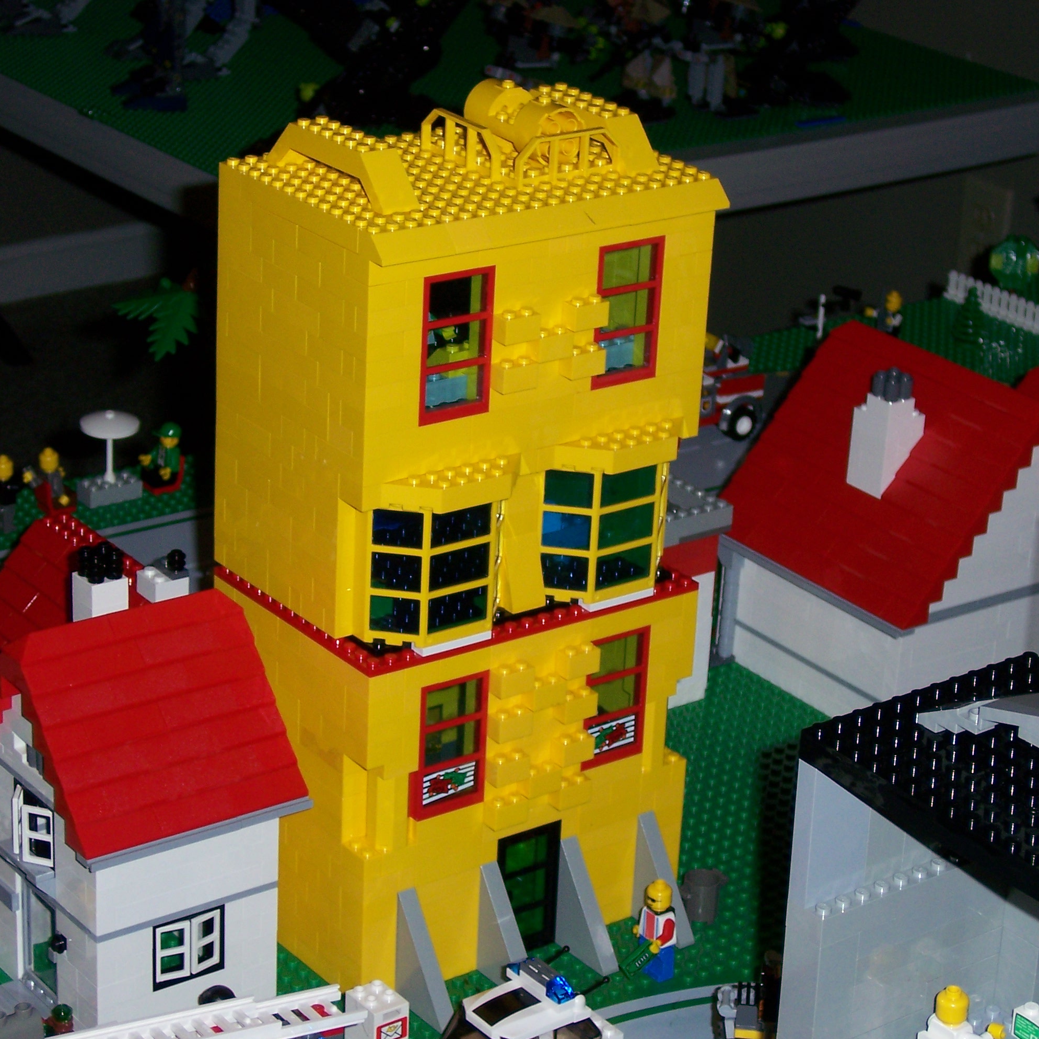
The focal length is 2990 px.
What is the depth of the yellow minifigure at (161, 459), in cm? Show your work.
Edges: (166, 422), (173, 491)
Actual size: about 3.8 cm
Size in pixels = sqrt((173 - 166)^2 + (491 - 422)^2) = 69 px
Depth = focal length * actual size / size in pixels = 2990 * 3.8 / 69 = 164.7 cm
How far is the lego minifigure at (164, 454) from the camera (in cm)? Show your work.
Edges: (164, 423), (170, 491)
Actual size: about 3.8 cm
Size in pixels = sqrt((170 - 164)^2 + (491 - 423)^2) = 68 px
Depth = focal length * actual size / size in pixels = 2990 * 3.8 / 68 = 167.1 cm
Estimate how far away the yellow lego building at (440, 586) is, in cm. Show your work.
Edges: (492, 80), (492, 977)
Actual size: about 35.8 cm
Size in pixels = 977 - 80 = 897 px
Depth = focal length * actual size / size in pixels = 2990 * 35.8 / 897 = 119.3 cm
